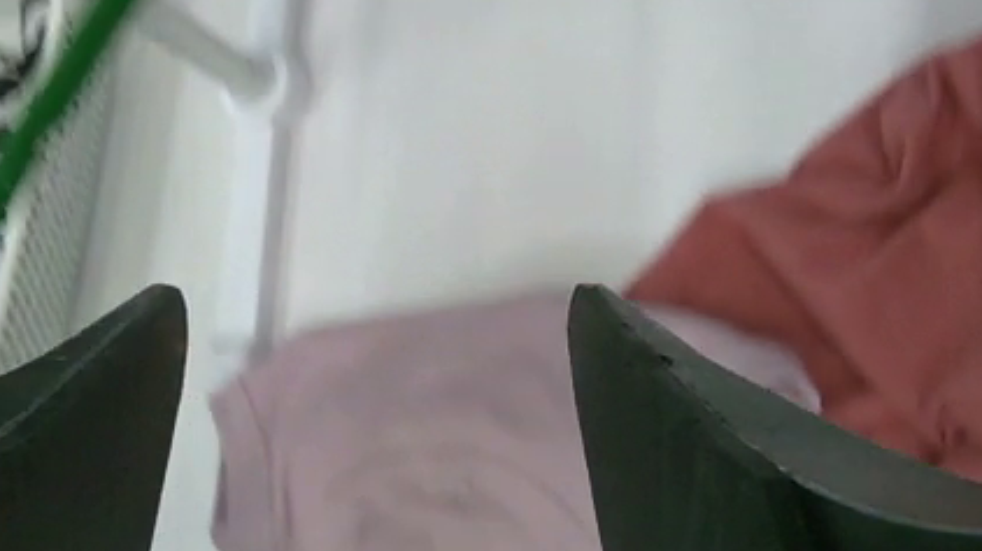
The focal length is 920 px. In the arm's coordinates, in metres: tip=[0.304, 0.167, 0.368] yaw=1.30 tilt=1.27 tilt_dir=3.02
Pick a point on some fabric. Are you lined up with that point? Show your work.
Fabric: pixel (406, 531)
Spot straight below the gripper: (690, 446)
Gap right in the image ≈ -0.149 m
Gap up in the image ≈ -0.040 m
Image right, in the arm's axes = (cos(yaw), sin(yaw)) = (cos(1.30), sin(1.30)) = (0.267, 0.964)
Image up, in the arm's axes = (-sin(yaw), cos(yaw)) = (-0.964, 0.267)
Move = gap right × image right + gap up × image up = -0.149 × (0.267, 0.964) + (-0.040) × (-0.964, 0.267) = (-0.001, -0.154) m
Goal = tip + move = (0.304, 0.167) + (-0.001, -0.154) = (0.303, 0.013) m
Length of the move = √((-0.001)² + (-0.154)²) = 0.154 m
Lined up (within 0.02 m)? 0.154 ≥ 0.02, so no
